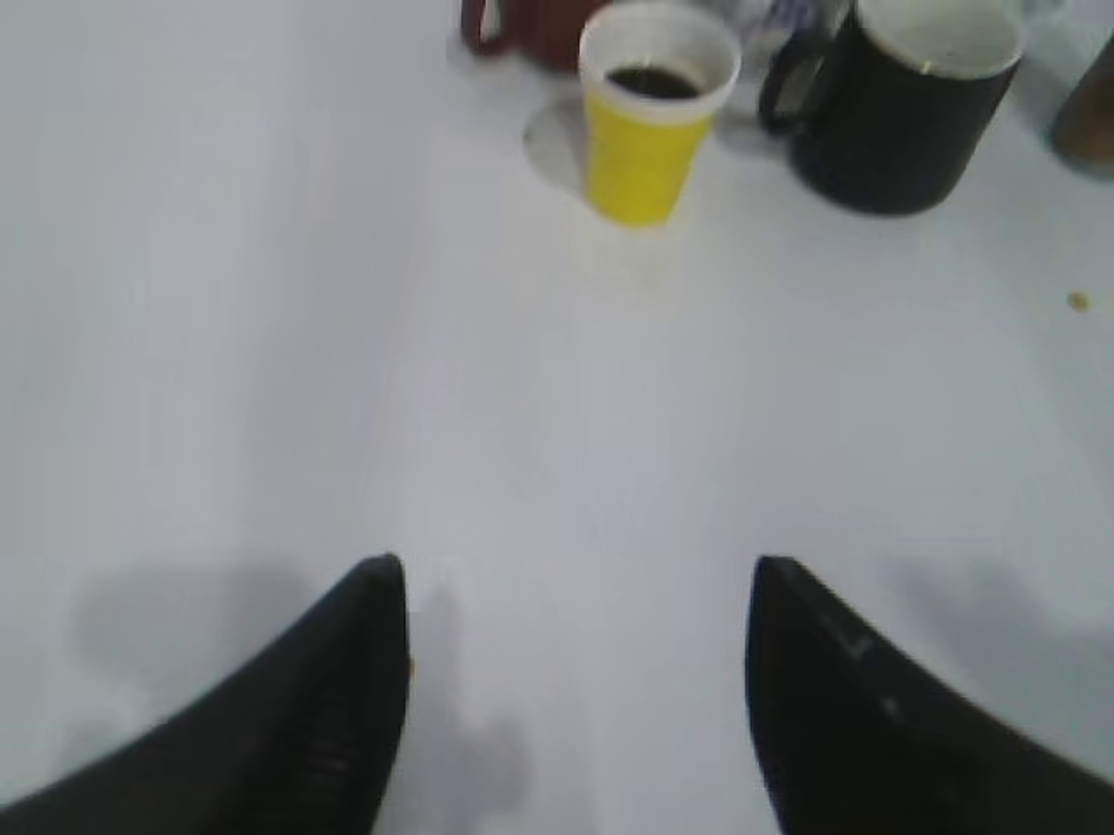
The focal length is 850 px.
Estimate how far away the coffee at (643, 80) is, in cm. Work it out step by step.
Actual size: about 4.3 cm
Opposite edges: (610, 74), (698, 92)
Size in the image = sqrt((698 - 610)^2 + (92 - 74)^2) = 90 px
Depth = focal length * actual size / size in the image = 850 * 4.3 / 90 = 40.6 cm
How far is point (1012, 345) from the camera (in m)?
0.405
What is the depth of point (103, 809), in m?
0.063
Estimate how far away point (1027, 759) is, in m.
0.072
